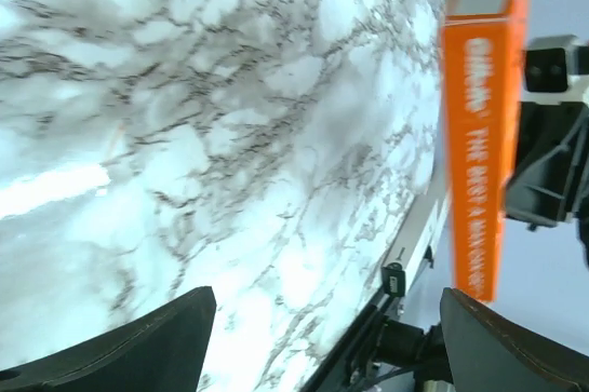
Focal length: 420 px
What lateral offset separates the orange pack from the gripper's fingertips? 56 millimetres right to line up with the orange pack.
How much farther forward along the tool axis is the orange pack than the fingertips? About 74 millimetres along the axis.
